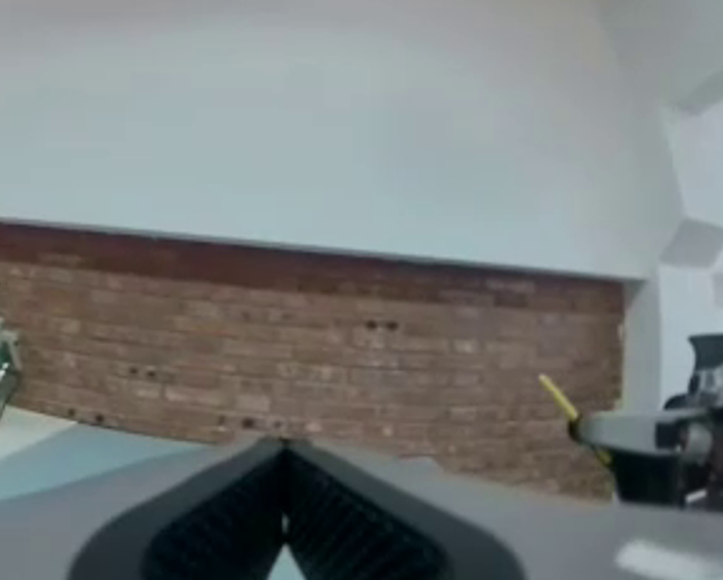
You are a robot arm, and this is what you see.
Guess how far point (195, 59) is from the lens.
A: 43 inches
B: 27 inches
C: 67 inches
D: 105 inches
A
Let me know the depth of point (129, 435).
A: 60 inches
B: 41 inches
B
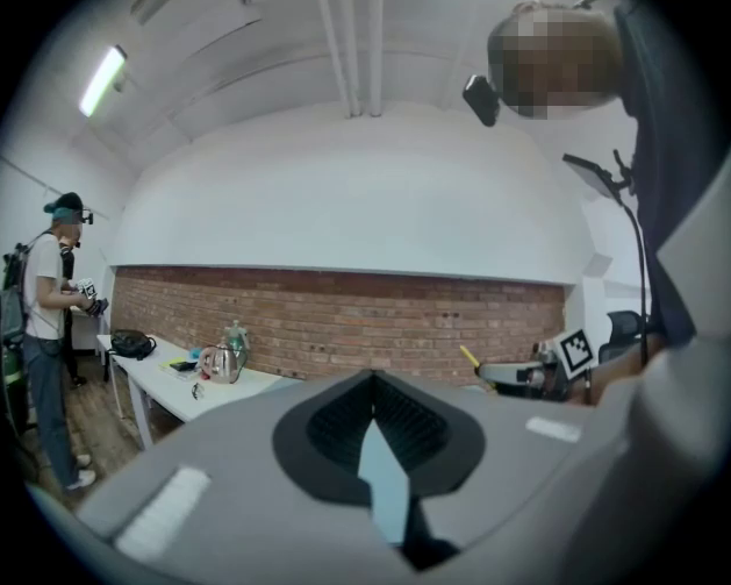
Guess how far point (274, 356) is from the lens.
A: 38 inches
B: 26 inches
A
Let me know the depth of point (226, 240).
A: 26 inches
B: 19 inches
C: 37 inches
C
